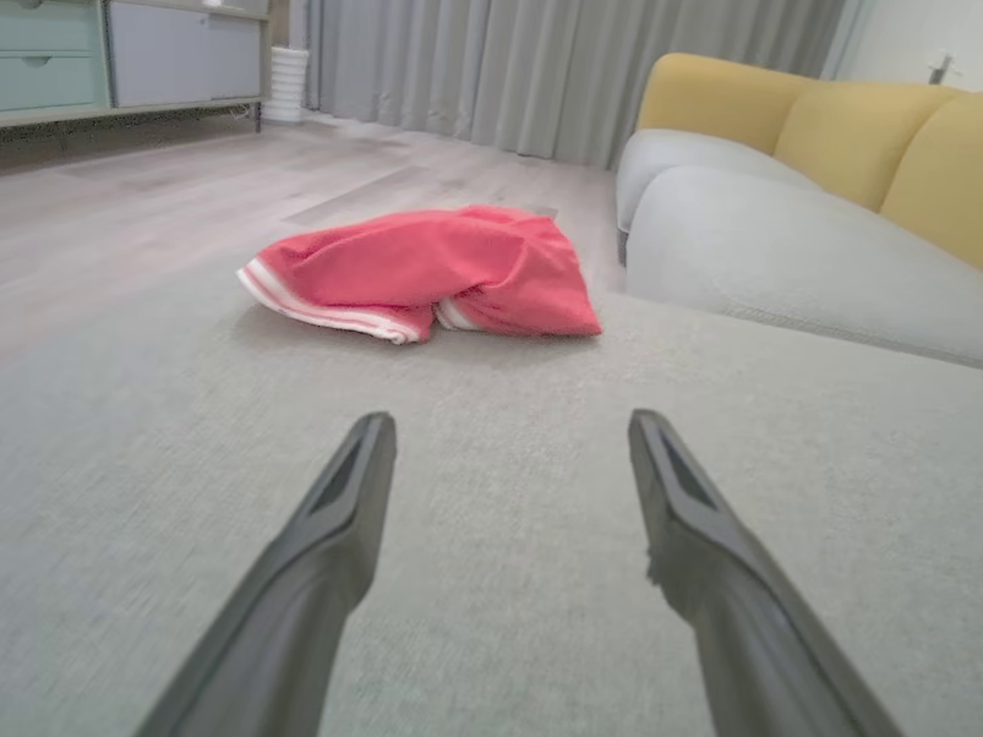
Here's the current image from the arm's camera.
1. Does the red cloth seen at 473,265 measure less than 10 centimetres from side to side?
Yes.
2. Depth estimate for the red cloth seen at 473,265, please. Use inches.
13.3 inches.
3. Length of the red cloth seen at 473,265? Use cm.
20.0 centimetres.
